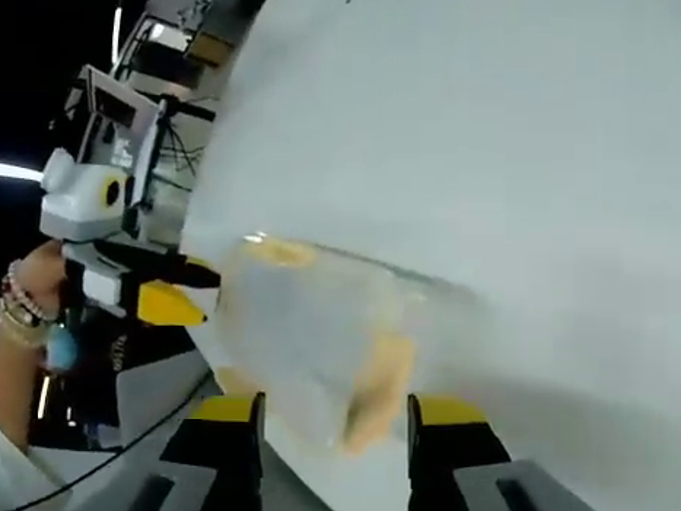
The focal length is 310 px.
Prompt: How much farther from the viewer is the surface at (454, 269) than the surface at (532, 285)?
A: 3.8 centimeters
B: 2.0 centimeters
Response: A: 3.8 centimeters

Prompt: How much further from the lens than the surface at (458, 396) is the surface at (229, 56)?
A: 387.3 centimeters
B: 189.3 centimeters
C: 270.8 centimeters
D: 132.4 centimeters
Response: A: 387.3 centimeters

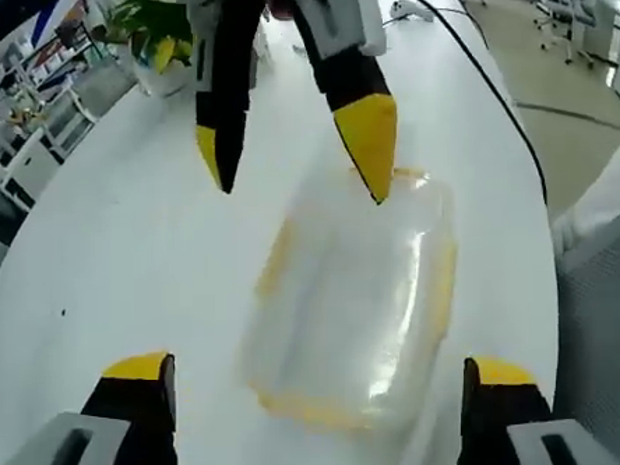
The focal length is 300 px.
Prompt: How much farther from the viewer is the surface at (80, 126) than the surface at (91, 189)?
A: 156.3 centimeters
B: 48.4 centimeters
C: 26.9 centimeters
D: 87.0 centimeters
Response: A: 156.3 centimeters

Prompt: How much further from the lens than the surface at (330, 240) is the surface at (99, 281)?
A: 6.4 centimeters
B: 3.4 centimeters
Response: A: 6.4 centimeters

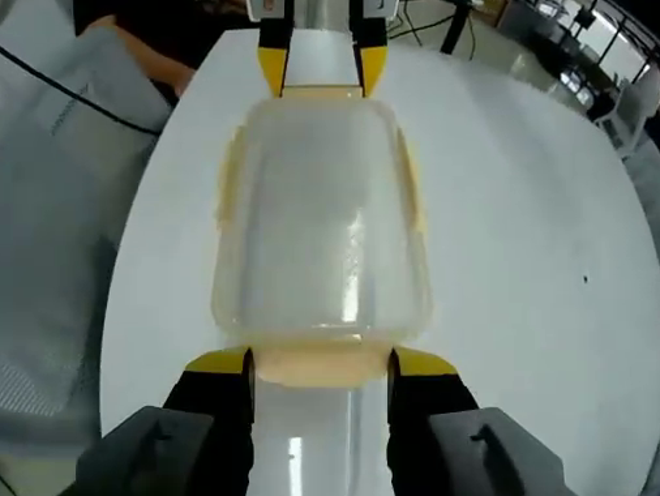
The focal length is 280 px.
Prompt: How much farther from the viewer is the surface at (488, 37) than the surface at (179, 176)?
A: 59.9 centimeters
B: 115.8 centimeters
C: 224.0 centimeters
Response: C: 224.0 centimeters

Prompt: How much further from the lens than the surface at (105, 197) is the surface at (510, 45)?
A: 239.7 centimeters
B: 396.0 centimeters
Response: A: 239.7 centimeters

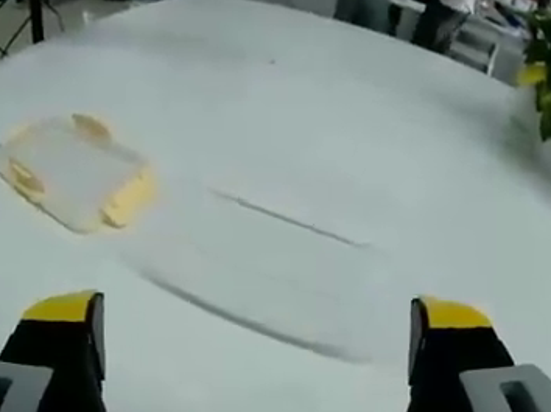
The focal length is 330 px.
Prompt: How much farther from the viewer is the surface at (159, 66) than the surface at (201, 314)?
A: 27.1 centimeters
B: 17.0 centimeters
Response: A: 27.1 centimeters

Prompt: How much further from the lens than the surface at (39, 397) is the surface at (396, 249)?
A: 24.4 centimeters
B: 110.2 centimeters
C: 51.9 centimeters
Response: A: 24.4 centimeters

